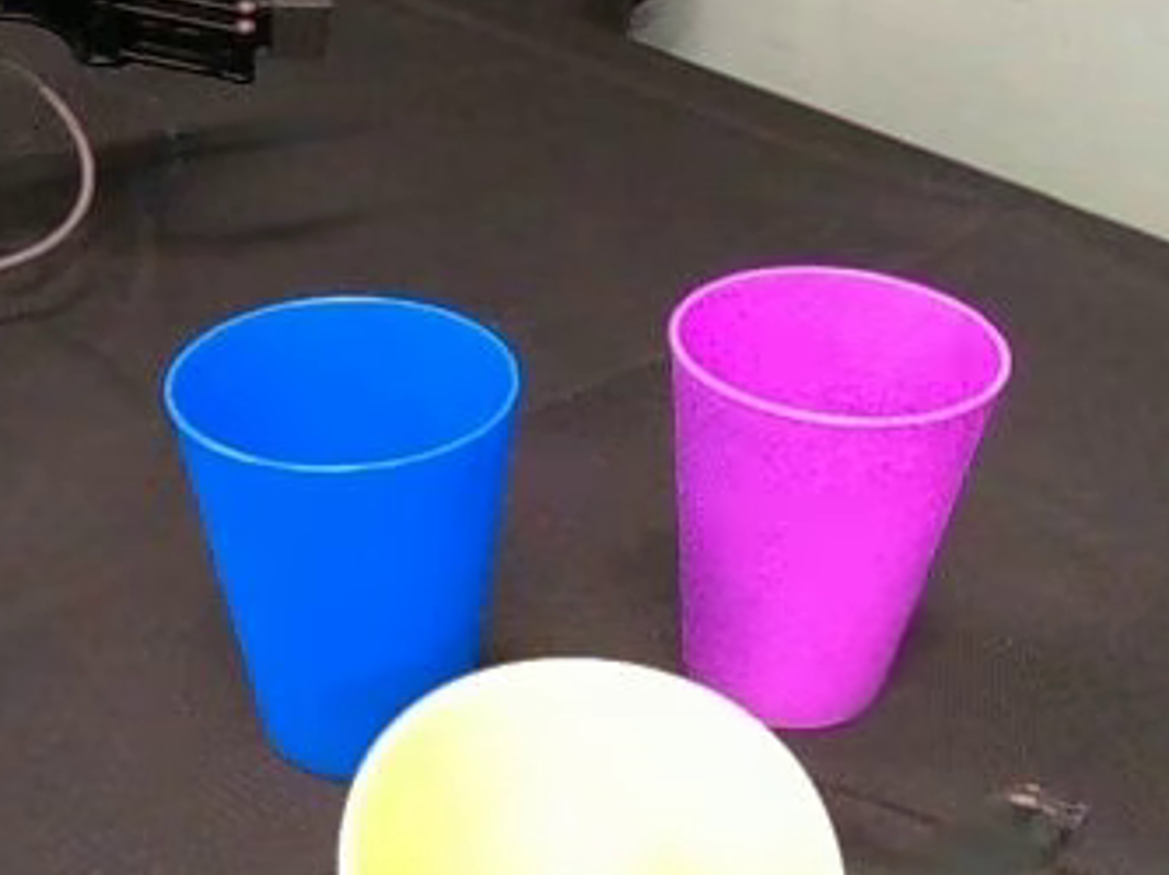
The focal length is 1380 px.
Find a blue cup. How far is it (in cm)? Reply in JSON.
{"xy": [344, 526], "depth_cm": 23.0}
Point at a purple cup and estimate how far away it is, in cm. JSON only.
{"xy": [831, 491], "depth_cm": 24.7}
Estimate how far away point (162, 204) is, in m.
0.518
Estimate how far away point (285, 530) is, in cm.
23.1
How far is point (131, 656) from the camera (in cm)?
31.2
